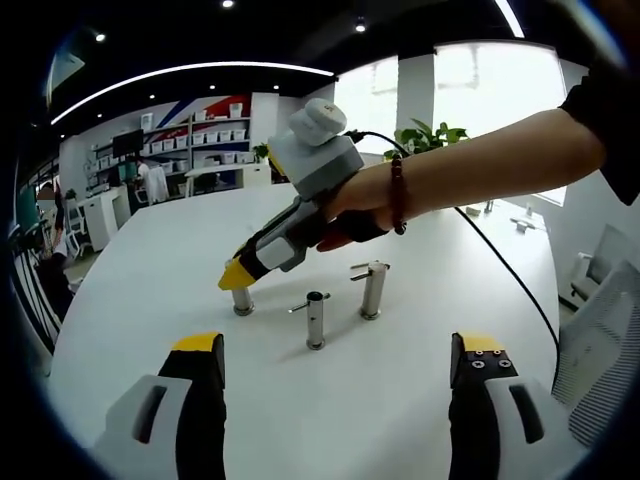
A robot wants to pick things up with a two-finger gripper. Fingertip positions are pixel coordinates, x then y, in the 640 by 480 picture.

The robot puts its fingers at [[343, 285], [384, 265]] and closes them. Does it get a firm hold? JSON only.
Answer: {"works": false, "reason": "slips"}

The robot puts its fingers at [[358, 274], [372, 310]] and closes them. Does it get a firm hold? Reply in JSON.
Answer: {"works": true}

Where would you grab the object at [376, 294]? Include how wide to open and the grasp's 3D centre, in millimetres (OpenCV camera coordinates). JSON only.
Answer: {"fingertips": [[351, 282], [387, 303]], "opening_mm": 49, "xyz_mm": [38, 52, 217]}

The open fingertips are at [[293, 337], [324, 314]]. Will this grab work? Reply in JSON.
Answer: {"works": true}

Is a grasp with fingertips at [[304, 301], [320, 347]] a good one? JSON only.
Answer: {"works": true}

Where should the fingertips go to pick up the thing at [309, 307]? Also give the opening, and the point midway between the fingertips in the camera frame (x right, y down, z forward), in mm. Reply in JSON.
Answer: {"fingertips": [[289, 311], [339, 336]], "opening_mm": 54, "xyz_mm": [-17, 71, 176]}

